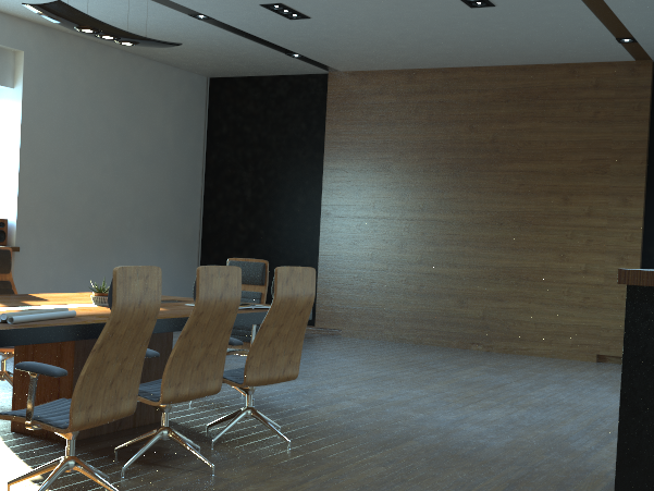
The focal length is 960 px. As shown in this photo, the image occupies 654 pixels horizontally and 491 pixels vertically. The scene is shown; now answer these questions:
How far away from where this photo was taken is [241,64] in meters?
13.5

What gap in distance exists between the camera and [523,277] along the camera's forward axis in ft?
40.3

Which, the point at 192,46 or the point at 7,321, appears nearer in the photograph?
the point at 7,321

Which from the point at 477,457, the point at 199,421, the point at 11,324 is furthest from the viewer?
the point at 199,421

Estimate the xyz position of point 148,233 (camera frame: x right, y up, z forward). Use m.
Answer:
(-2.51, 0.17, 13.67)

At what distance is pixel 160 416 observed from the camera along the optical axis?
6.57 meters

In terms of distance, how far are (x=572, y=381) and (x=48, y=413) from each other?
6648mm

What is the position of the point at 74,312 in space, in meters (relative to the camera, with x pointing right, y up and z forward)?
(-1.37, -0.37, 5.26)

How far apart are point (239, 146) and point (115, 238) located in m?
2.51

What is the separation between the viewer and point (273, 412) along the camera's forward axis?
718 centimetres

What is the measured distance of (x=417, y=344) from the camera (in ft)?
42.4

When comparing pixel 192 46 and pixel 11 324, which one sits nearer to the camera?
pixel 11 324

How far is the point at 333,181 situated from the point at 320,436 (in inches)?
298

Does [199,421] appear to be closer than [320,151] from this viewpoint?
Yes

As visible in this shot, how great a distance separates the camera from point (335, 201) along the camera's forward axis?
1358 cm

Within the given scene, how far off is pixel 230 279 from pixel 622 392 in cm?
242

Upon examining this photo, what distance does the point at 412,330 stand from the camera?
1298 cm

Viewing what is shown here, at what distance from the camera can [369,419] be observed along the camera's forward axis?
278 inches

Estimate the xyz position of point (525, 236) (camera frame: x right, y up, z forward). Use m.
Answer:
(2.54, 0.11, 12.30)

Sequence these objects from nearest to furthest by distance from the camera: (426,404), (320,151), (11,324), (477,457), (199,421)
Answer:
(11,324), (477,457), (199,421), (426,404), (320,151)

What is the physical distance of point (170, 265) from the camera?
14141mm

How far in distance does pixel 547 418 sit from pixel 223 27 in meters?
6.15

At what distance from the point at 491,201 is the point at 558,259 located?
116cm
